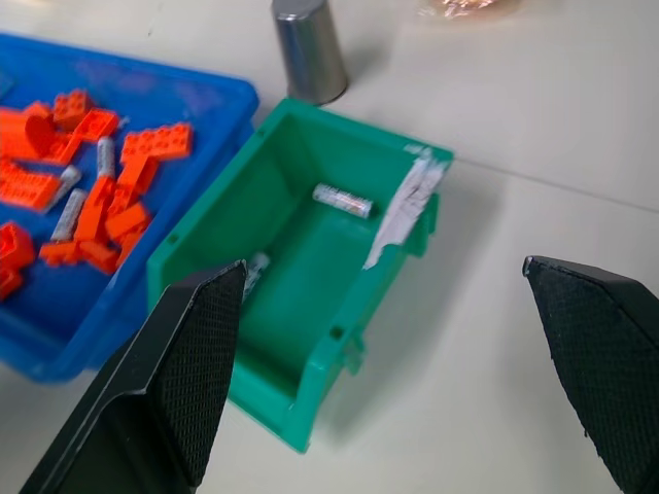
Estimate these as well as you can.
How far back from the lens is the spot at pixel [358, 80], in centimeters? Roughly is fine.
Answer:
Maybe 37 centimeters.
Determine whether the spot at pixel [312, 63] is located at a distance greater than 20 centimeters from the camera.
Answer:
yep
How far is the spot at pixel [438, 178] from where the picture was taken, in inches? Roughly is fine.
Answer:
Approximately 9 inches.
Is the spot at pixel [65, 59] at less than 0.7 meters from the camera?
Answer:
yep
